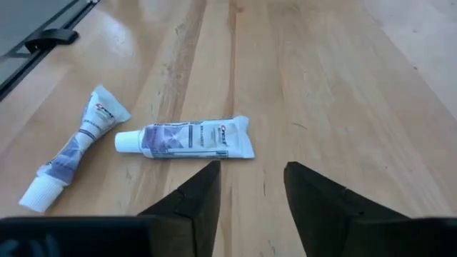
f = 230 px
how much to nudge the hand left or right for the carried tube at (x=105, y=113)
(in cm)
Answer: I'd say 10.8 cm to the left.
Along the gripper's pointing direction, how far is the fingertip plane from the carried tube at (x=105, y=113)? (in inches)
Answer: Around 3.1 in to go.
